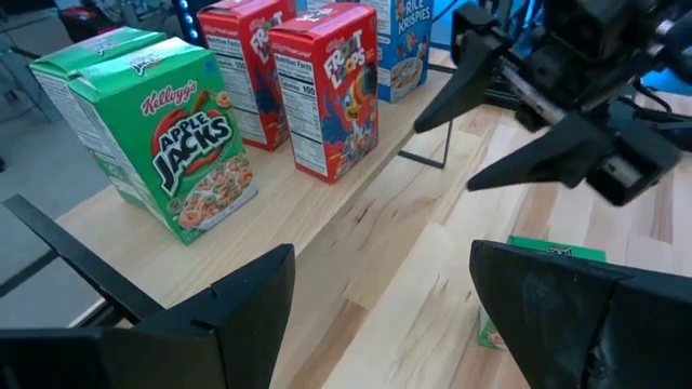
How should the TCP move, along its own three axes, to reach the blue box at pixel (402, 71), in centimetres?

right 4.6, then up 5.4, then forward 30.2

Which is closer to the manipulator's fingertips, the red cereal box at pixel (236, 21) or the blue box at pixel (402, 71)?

red cereal box

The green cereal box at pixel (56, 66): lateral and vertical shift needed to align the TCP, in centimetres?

left 19.0, then up 5.9

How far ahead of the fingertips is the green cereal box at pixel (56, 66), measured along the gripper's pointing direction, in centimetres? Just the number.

13.0

